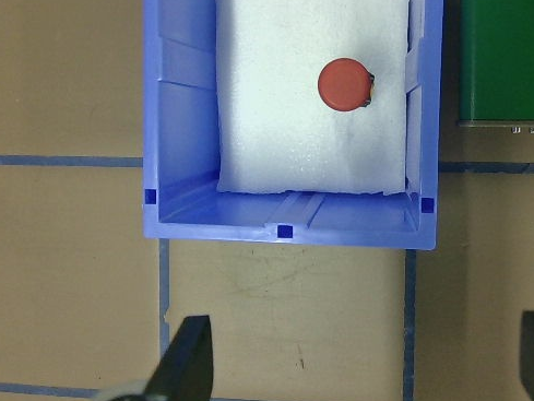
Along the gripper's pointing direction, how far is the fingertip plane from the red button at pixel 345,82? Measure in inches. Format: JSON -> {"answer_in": 8.3}
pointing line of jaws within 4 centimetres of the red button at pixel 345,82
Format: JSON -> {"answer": false}
